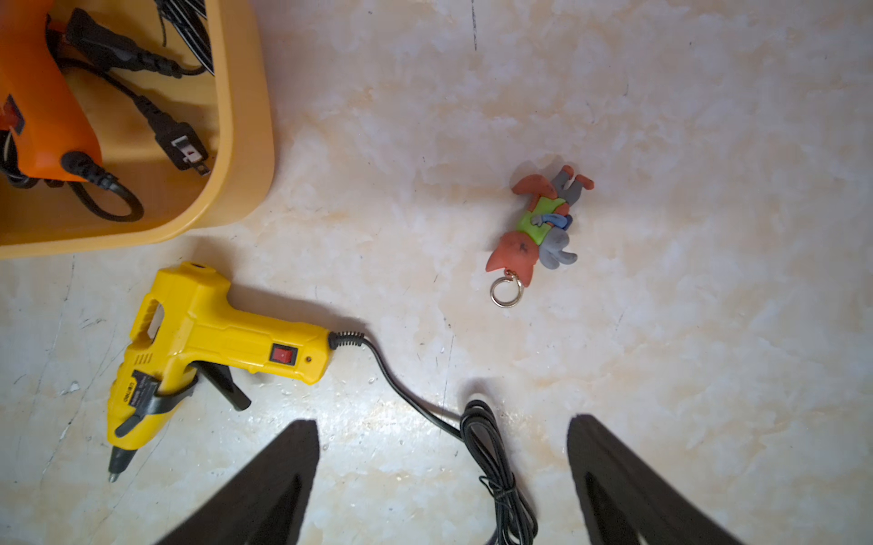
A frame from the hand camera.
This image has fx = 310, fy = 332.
1. Suppose the small toy at (x=538, y=239) leans over sideways onto the yellow glue gun at (x=210, y=337). Which side of the small toy at (x=538, y=239) should be propped, right or left, camera's view?
left
2. From which side should air be blown at the yellow glue gun at (x=210, y=337) to move it toward the photo's middle, left or right?
left
3. Suppose you tipped the photo onto its side so its top edge faced right. Which of the small toy at (x=538, y=239) or the yellow glue gun at (x=210, y=337) would sit nearer the right edge?
the small toy
